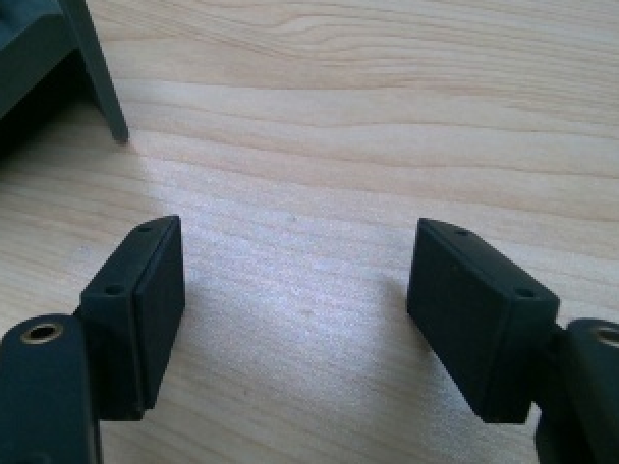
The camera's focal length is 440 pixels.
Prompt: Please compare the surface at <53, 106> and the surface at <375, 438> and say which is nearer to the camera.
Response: The surface at <375, 438>, by the look of it.

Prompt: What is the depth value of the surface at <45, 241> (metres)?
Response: Roughly 0.107 meters from the viewpoint.

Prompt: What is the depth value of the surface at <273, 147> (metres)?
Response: 0.129 meters from the camera.

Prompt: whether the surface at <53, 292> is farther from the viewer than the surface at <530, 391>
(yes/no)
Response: yes

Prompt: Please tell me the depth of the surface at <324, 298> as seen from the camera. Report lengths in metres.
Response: 0.107 meters or so.

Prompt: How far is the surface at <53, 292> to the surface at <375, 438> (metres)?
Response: My estimate is 0.081 meters.

